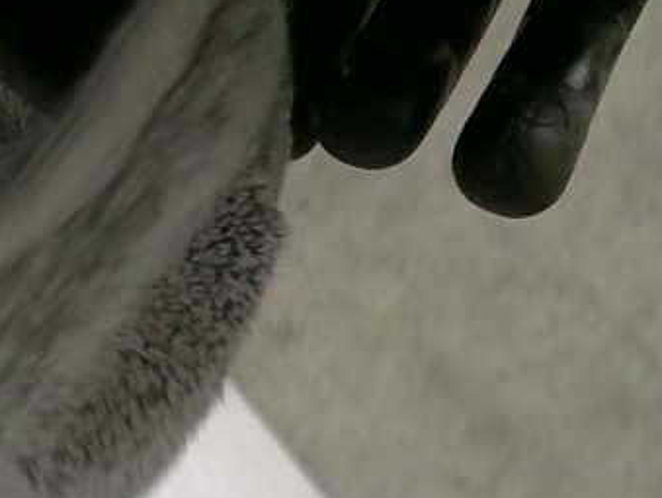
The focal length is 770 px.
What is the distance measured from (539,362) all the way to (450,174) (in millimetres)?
178

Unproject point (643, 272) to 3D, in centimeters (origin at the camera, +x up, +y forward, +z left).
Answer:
(-1.9, 65.3, -25.6)

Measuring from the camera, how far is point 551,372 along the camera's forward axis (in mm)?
673

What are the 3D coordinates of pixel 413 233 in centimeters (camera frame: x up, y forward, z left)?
(1.4, 69.5, -7.2)

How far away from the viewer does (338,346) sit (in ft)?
2.35

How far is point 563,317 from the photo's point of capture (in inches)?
26.34

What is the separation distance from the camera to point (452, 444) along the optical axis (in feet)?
2.28

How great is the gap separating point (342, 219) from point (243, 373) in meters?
0.18

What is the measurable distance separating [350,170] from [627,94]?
0.789ft

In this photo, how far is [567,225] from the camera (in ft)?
2.18

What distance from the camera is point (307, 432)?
0.72m

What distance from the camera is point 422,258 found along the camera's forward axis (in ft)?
2.28

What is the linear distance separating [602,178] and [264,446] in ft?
1.22

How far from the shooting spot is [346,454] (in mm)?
716

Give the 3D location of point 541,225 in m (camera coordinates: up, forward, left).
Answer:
(0.020, 0.670, -0.178)

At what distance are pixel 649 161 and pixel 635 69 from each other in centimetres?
7.6

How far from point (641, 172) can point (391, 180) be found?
206mm

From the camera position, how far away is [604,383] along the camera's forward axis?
2.176ft
